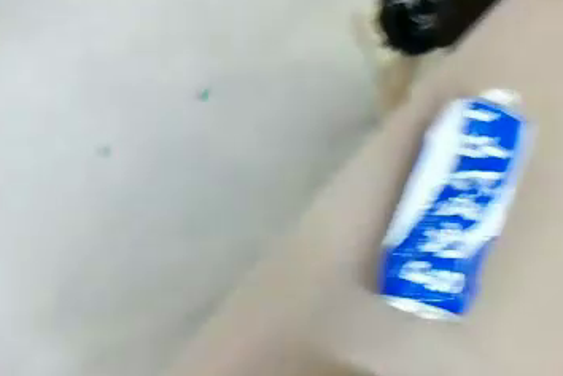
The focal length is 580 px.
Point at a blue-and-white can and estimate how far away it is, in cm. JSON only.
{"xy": [455, 206], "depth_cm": 32.2}
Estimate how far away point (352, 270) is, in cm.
35.7
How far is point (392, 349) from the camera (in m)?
0.362
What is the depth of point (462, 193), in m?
0.322
